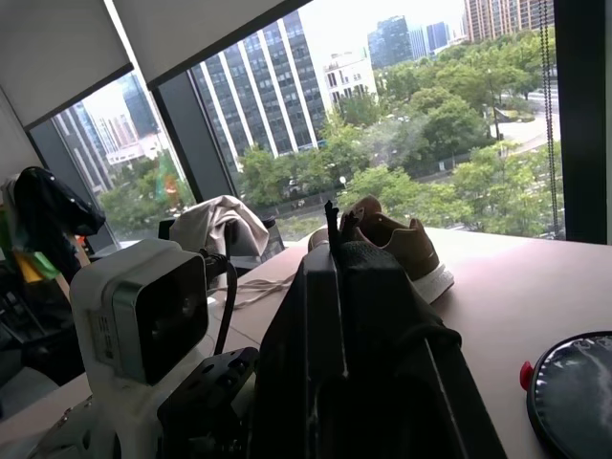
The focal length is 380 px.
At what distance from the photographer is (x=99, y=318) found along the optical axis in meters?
0.125

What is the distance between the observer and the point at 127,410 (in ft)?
0.446

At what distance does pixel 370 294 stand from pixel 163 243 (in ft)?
0.356

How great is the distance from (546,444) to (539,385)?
0.046 meters

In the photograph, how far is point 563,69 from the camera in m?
0.581

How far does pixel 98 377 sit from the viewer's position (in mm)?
134

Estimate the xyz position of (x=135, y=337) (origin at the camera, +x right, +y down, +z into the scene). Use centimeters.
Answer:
(-5.5, 3.5, 12.4)

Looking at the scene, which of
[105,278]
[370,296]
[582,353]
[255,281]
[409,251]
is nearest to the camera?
[370,296]

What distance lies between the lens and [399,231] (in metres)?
0.495

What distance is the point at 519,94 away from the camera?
0.782 metres

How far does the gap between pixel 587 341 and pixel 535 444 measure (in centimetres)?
11.0

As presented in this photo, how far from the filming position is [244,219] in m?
1.052

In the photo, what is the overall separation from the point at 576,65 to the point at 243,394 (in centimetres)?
69.2

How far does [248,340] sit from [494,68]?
2.507ft

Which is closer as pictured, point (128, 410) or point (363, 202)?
point (128, 410)

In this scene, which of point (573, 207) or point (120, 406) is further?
point (573, 207)

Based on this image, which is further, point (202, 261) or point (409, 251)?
point (409, 251)

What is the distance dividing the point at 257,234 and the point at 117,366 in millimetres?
974

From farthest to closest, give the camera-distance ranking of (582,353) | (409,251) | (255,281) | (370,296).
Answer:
1. (255,281)
2. (409,251)
3. (582,353)
4. (370,296)

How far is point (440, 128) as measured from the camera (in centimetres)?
93.5

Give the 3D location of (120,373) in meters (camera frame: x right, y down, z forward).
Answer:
(-0.063, 0.050, 0.131)

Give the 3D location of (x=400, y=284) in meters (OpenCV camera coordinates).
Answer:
(0.018, 0.010, 0.068)

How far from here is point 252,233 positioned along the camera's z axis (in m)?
1.088
